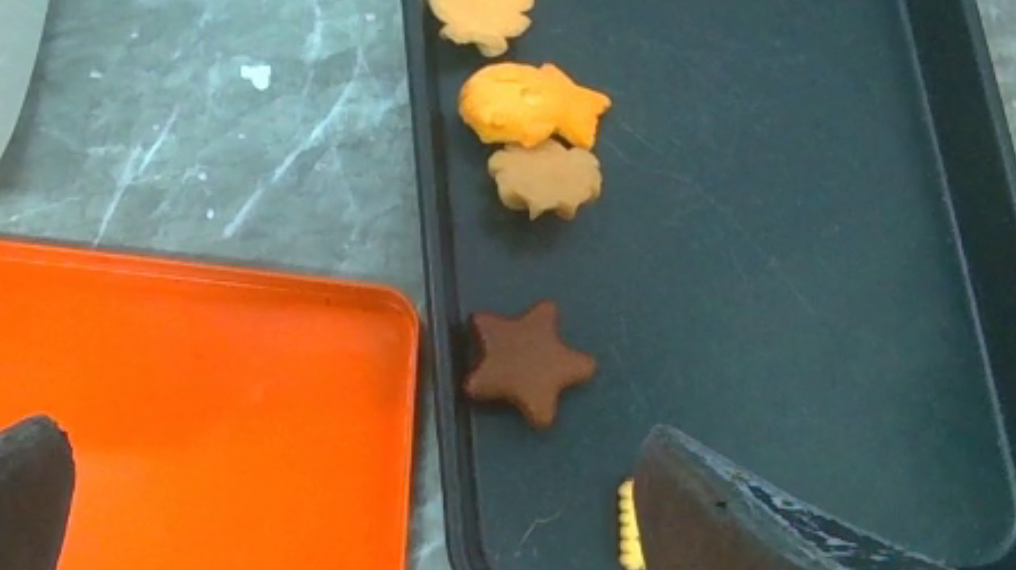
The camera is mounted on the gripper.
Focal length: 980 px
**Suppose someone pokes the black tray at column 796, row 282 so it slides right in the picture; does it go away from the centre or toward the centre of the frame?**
Away from the centre.

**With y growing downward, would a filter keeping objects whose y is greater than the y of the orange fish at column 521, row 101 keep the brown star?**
Yes.

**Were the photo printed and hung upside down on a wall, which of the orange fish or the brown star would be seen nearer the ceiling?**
The brown star.

